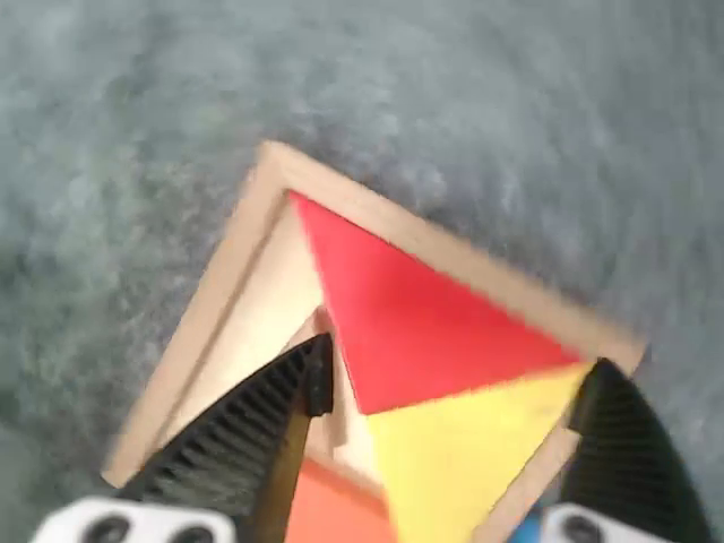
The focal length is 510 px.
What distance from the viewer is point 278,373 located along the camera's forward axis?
0.365 ft

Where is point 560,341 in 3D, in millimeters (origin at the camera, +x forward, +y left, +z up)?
(149, -59, -22)

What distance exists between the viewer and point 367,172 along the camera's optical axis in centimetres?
15.1

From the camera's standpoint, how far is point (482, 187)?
150 mm

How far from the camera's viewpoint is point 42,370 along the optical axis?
170mm

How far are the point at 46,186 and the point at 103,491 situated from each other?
105mm

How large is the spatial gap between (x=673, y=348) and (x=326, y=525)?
4.78 inches

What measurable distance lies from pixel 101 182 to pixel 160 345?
2.11 inches

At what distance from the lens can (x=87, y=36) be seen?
0.15m

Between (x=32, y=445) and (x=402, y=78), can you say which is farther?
(x=32, y=445)

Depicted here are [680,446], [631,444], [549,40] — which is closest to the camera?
[631,444]

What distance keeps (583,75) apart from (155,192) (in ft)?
0.42

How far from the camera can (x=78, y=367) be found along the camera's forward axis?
0.17m

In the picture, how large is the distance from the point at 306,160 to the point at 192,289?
0.05 m

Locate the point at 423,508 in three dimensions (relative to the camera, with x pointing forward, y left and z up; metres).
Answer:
(0.162, -0.021, -0.077)

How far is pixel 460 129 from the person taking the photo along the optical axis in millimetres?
147

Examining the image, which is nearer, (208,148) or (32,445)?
(208,148)

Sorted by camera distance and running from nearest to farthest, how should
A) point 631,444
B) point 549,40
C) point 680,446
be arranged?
1. point 631,444
2. point 549,40
3. point 680,446

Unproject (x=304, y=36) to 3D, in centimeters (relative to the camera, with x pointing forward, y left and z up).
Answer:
(14.4, 1.4, 6.4)

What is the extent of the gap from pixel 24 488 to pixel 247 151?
0.14m

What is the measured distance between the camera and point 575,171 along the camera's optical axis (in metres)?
0.15

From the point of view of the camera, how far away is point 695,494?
0.283ft

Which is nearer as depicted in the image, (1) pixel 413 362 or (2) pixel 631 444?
(2) pixel 631 444
